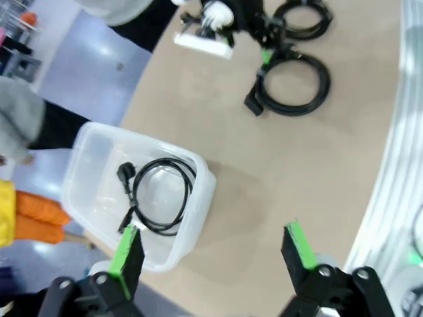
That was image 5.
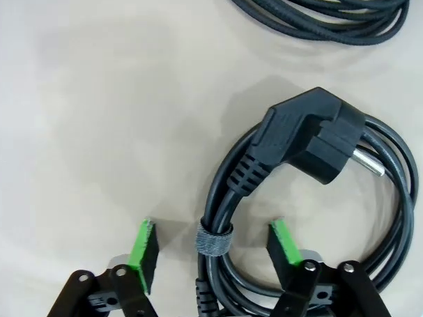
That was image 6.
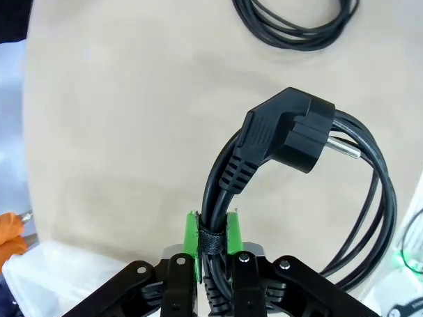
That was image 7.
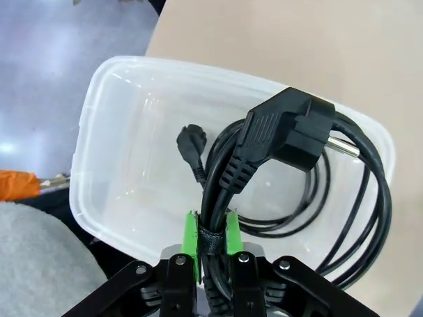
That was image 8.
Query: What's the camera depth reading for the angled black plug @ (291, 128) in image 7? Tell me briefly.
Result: Its depth is about 11.1 centimeters.
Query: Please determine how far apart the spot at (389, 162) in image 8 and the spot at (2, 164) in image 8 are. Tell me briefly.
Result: 248.1 centimeters or so.
